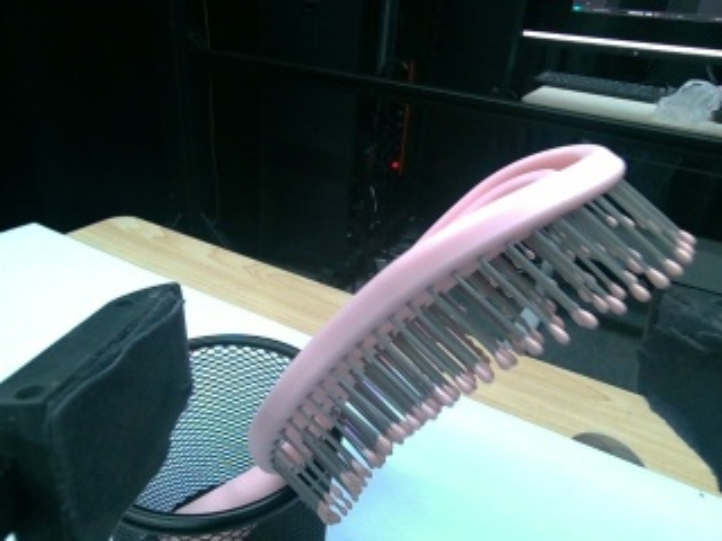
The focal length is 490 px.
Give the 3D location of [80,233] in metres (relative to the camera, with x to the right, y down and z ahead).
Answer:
(-0.298, -0.040, 0.526)

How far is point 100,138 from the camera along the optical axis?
1.228 meters

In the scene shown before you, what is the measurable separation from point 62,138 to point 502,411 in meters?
1.216

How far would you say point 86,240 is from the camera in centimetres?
51.5

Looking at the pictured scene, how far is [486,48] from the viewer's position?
142.2 cm

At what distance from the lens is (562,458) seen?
28.8cm

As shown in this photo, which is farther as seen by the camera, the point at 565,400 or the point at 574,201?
the point at 565,400

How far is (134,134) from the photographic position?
1295 mm

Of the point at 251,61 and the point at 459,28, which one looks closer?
the point at 251,61

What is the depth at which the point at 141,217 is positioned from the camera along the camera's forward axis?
138.5 centimetres

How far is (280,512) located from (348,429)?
60 mm

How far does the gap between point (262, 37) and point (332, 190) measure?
17.98 inches

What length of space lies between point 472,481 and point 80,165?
1.257m

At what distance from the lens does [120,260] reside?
0.453 m

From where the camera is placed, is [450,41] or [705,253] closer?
[705,253]

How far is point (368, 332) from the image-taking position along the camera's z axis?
0.091m

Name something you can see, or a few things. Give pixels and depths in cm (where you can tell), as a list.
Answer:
- mesh cup (215, 433)
- brush (459, 294): 9.1 cm

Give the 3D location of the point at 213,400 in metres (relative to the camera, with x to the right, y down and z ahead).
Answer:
(-0.063, 0.055, 0.210)
